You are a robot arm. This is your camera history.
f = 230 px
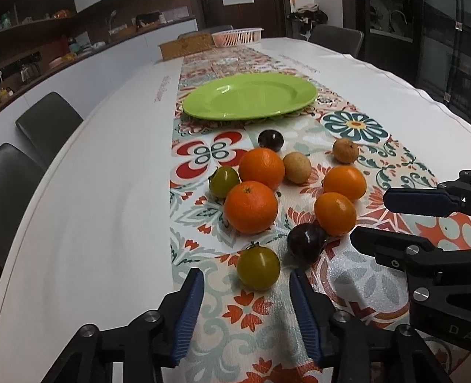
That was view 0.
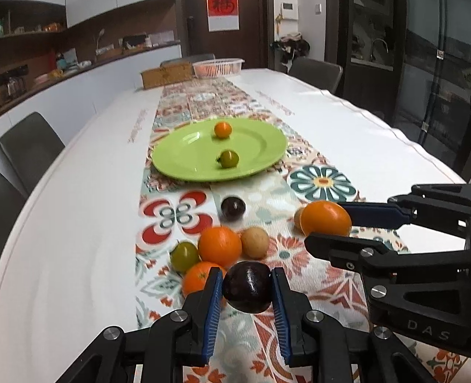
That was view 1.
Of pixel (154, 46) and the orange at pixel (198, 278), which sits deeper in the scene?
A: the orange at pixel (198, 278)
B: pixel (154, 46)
B
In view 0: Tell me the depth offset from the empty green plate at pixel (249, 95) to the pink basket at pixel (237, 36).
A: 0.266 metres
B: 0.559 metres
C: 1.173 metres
B
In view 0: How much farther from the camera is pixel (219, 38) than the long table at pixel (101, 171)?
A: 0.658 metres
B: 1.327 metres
A
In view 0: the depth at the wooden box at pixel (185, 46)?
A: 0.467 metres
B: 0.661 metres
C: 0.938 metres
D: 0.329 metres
C
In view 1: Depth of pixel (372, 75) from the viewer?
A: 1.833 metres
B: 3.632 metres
A
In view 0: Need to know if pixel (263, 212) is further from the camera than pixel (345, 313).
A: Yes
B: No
A
